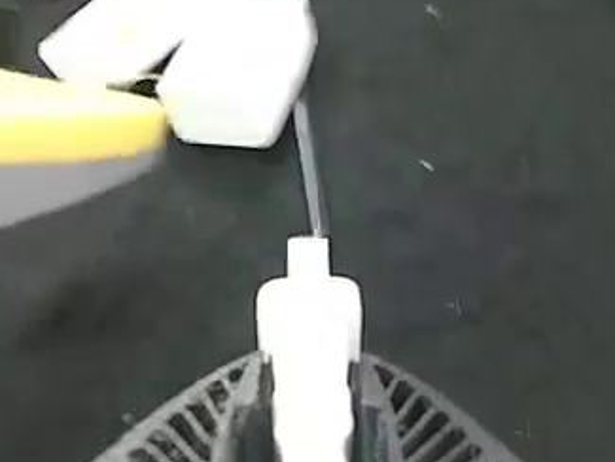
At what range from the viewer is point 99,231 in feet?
0.762

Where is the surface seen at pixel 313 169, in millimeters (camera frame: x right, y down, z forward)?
(2, -17, 243)

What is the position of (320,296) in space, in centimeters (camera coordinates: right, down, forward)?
(0.2, 1.0, 13.0)

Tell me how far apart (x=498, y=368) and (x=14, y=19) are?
173mm

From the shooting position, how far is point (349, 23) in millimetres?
268

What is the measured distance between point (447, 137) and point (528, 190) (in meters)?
0.028

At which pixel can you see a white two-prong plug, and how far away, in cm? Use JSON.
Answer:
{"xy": [309, 373], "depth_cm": 12.4}

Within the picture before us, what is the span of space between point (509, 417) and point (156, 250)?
101 millimetres

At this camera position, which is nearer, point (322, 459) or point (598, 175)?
point (322, 459)

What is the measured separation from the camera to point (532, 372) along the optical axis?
0.215 m

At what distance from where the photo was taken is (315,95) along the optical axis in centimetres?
25.5

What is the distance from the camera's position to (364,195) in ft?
0.784

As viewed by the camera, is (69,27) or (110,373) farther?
(69,27)

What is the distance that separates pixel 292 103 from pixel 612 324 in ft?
0.354

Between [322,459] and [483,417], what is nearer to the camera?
[322,459]

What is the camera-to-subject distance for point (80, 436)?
0.207m

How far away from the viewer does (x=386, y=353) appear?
0.712 ft

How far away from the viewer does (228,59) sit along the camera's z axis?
0.239 m
